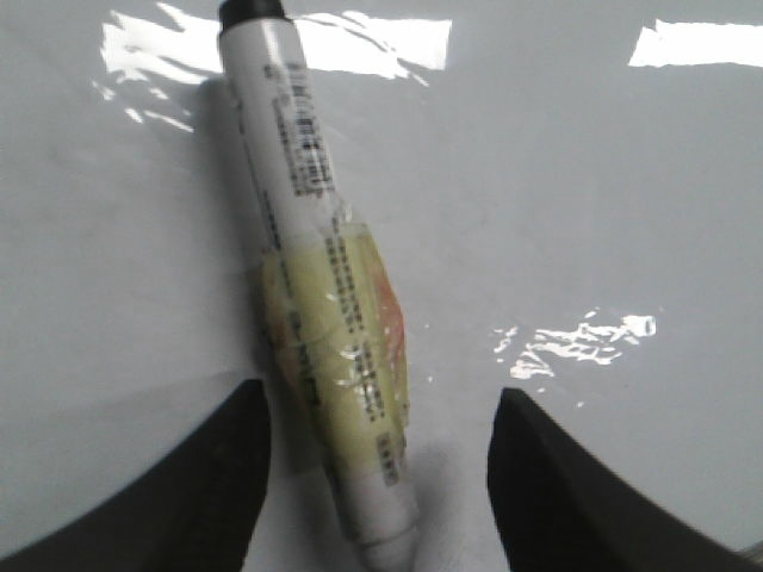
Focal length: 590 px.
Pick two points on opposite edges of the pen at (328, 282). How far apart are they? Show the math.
True size ≈ 2.5 cm
Endpoints: (265, 301), (382, 266)
Size in pixels = sqrt((382 - 265)^2 + (301 - 266)^2) = 122 px
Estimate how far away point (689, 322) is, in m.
0.18
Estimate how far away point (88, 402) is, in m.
0.12
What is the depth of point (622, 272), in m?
0.17
